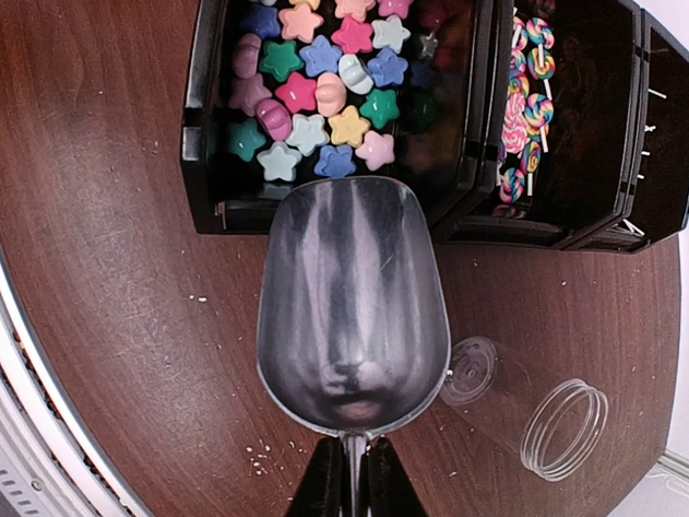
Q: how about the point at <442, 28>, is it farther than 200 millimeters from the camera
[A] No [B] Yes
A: [A]
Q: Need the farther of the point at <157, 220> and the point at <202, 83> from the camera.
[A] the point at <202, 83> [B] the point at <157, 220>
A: [B]
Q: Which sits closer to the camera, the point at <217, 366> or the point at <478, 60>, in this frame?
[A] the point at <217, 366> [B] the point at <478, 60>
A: [B]
